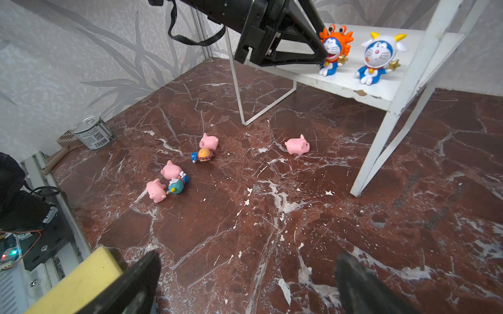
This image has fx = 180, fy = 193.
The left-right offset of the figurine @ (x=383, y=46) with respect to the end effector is 14.1cm to the right.
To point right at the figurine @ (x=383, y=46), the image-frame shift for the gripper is up.
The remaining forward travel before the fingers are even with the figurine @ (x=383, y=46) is 14.3cm.
